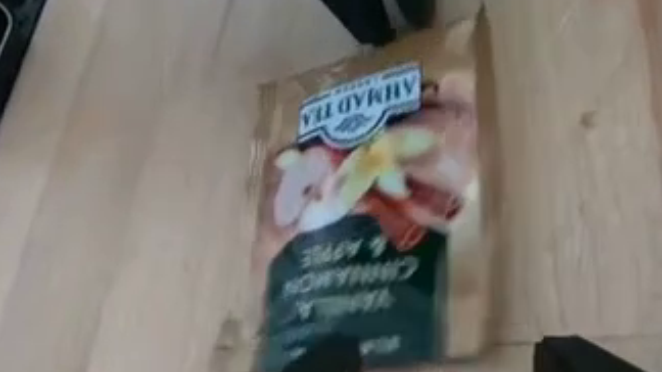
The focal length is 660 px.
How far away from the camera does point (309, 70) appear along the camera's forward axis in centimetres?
16.6

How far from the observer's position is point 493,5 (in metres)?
0.14

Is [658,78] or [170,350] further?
[170,350]

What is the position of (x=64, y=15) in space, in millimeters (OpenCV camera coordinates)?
(-97, -62, 258)

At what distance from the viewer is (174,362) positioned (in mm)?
148

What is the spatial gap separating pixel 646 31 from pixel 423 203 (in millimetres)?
51

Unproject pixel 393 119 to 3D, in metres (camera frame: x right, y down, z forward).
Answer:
(0.013, -0.014, 0.141)

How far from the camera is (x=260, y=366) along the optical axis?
133 mm

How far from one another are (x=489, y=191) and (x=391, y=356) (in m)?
0.04

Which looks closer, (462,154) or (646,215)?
(646,215)

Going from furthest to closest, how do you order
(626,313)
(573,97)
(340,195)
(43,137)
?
1. (43,137)
2. (340,195)
3. (573,97)
4. (626,313)

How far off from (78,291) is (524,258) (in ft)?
0.40

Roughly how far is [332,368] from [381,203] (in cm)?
5.2

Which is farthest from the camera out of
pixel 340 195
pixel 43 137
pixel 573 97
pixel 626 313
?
pixel 43 137

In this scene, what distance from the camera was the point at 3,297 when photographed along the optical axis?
0.20m

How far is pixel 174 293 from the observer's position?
0.16 metres

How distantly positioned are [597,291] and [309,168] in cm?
7.0

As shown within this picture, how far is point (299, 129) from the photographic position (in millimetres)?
157

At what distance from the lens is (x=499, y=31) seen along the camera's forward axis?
0.14 metres

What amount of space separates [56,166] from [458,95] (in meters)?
0.14

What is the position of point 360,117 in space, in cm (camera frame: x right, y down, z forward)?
(0.7, -1.5, 14.7)

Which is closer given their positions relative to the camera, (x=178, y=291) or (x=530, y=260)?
(x=530, y=260)

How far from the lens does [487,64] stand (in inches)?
5.31
